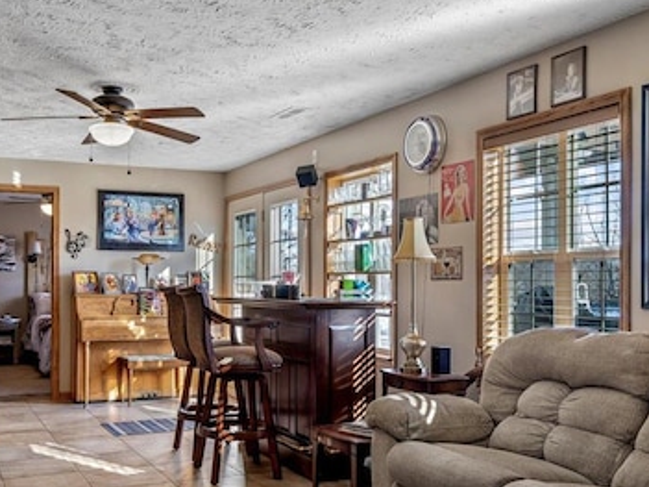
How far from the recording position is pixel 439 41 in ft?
12.5

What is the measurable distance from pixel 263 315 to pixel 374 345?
86 cm

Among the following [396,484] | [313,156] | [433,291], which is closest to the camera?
[396,484]

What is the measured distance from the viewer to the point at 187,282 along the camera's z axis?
7430 millimetres

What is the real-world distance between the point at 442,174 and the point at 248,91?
1373 millimetres

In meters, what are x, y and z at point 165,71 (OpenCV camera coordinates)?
(-0.95, -1.02, 4.20)

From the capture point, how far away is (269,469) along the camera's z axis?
4.39 meters

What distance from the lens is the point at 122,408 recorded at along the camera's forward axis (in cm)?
653

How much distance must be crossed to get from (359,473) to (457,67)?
2.35m

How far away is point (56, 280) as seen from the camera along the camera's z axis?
23.1ft

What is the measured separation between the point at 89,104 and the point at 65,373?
4.07m

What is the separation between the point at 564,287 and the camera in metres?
3.87

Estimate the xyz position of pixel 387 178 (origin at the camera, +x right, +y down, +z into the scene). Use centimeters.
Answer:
(45, -47, 532)

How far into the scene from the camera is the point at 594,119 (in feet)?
12.1

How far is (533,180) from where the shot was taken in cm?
408

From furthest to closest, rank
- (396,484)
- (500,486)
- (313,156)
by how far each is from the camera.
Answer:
(313,156)
(396,484)
(500,486)

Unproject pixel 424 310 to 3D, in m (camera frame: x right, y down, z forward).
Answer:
(0.65, 0.45, 4.76)

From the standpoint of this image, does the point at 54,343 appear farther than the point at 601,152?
Yes

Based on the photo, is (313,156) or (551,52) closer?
(551,52)

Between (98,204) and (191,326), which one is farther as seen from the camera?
(98,204)

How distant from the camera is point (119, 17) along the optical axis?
3330 mm

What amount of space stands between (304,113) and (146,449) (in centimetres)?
270

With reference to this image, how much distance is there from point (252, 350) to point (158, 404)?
2831 millimetres
